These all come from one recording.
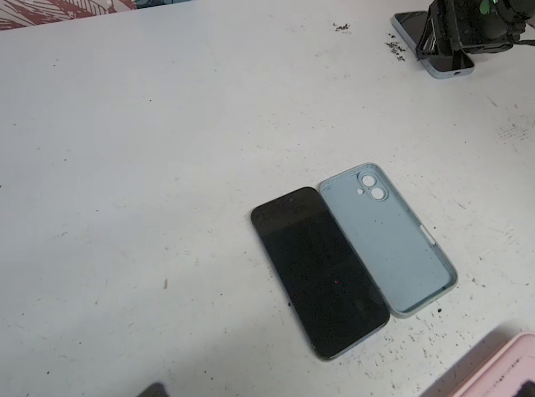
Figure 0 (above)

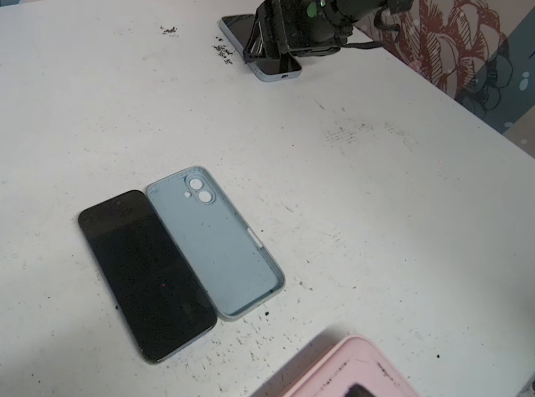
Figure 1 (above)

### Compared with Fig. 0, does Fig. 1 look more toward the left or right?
Right.

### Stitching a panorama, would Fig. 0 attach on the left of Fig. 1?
Yes.

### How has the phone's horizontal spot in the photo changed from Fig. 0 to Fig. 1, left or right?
Left.

